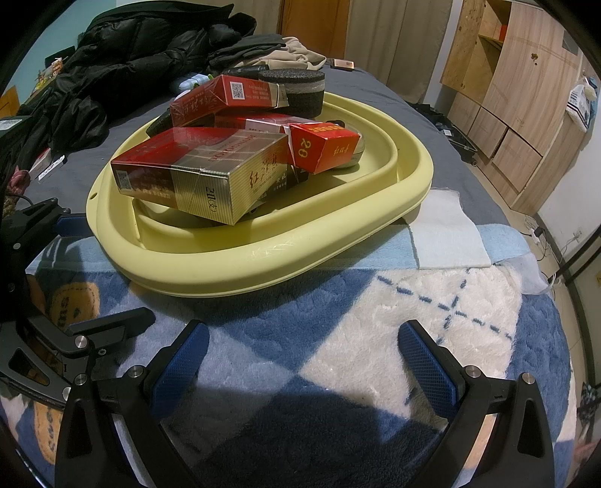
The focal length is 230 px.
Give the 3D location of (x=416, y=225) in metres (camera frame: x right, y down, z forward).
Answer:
(0.075, -0.021, 0.141)

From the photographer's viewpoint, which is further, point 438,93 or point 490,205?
point 438,93

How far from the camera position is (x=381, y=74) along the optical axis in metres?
1.375

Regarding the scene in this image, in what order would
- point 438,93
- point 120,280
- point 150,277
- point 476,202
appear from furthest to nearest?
point 438,93 → point 476,202 → point 120,280 → point 150,277

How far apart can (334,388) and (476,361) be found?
8.0cm

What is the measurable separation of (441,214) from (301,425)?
163 mm

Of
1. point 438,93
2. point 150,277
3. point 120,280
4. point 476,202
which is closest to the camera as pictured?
point 150,277

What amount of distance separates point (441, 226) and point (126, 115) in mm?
589

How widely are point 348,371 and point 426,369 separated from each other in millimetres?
34

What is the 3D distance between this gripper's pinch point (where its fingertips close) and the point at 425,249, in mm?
85

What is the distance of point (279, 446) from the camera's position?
0.072 metres

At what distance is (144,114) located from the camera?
0.315 metres

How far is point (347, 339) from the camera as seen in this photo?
100mm

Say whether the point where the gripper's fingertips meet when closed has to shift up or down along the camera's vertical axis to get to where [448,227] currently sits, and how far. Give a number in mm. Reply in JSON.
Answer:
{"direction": "up", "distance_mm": 58}

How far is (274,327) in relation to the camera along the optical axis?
103mm

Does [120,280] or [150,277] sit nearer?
[150,277]

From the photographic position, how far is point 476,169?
4.384ft

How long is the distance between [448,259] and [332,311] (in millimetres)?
82

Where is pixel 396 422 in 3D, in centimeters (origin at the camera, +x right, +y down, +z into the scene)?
(4.1, 7.3, 7.8)

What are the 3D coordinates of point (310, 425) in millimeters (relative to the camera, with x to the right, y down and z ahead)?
(3, 69, 79)

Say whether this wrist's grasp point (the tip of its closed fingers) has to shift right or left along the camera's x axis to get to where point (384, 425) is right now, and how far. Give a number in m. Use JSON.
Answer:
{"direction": "right", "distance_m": 0.034}

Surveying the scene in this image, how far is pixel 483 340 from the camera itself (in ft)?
0.318

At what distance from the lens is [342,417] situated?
3.19 inches

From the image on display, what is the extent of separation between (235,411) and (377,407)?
6.1cm

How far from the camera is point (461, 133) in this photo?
1358 mm

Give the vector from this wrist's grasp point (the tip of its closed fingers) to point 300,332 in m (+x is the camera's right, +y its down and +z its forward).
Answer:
(-0.002, -0.003, -0.029)

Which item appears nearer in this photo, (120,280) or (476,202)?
(120,280)
